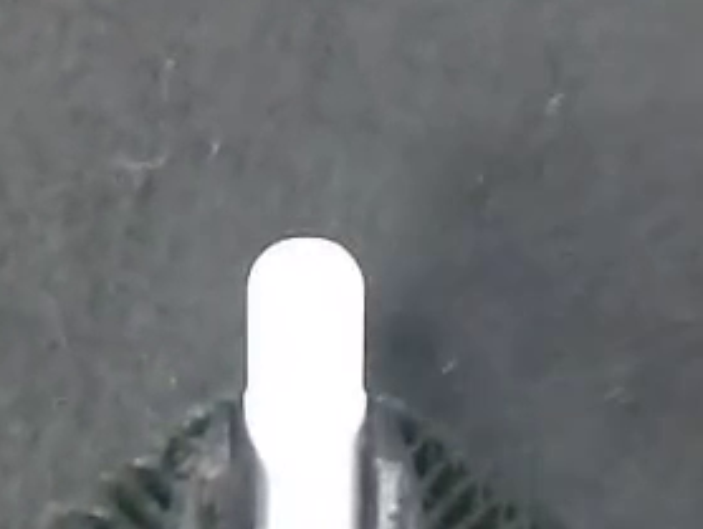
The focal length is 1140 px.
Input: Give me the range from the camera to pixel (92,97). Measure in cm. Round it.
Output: 14 cm
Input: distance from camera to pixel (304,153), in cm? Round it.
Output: 14 cm
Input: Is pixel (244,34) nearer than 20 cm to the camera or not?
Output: yes
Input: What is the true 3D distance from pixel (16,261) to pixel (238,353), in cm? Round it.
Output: 3 cm
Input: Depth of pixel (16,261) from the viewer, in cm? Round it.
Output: 14 cm
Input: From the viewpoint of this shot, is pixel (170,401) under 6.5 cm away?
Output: no
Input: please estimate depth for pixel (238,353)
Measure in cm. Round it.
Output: 14 cm
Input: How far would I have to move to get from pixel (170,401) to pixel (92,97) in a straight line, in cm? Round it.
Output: 4 cm
